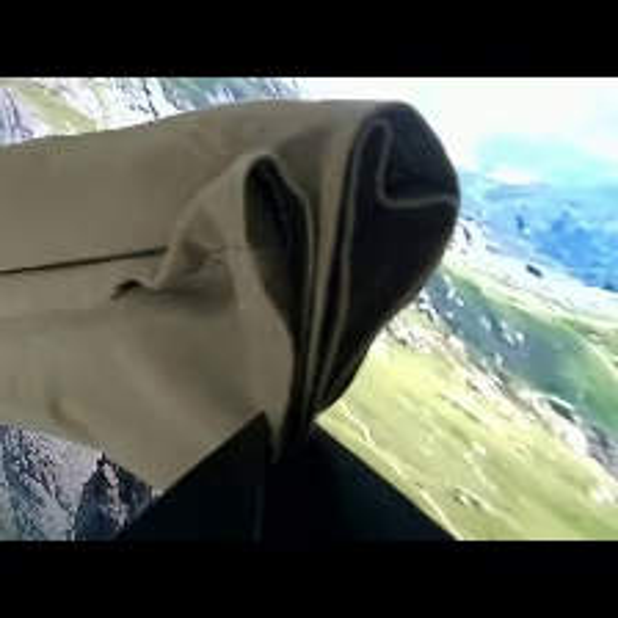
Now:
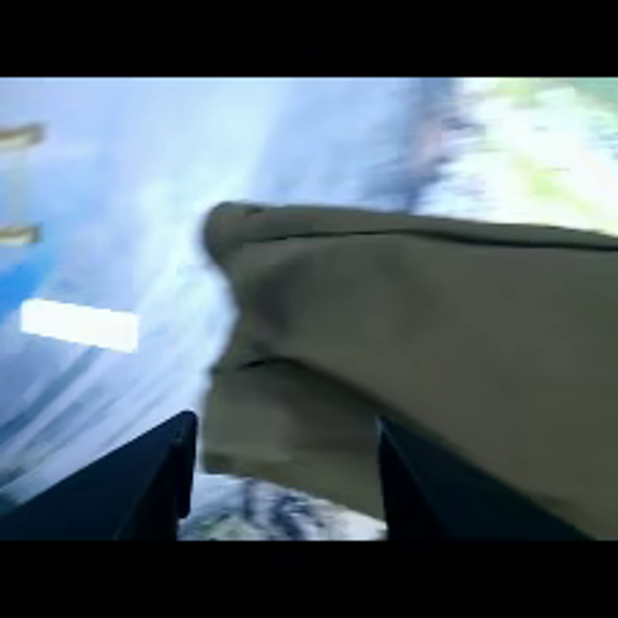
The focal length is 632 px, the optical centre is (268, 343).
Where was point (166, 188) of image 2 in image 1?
out of view
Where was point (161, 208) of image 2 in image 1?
out of view
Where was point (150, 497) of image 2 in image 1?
on the gripper
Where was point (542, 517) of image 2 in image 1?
on the gripper
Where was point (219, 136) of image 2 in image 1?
out of view
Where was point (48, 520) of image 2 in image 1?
on the gripper
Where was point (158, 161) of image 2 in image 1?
out of view
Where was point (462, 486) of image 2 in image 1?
on the gripper
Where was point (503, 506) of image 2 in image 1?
on the gripper
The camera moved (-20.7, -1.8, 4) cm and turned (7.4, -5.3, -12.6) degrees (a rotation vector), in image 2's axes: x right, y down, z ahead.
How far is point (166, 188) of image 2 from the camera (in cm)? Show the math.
In image 1: out of view, so can't triangulate
Estimated depth ~ 53.6 cm
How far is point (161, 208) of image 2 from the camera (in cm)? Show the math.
In image 1: out of view, so can't triangulate
Estimated depth ~ 54.4 cm
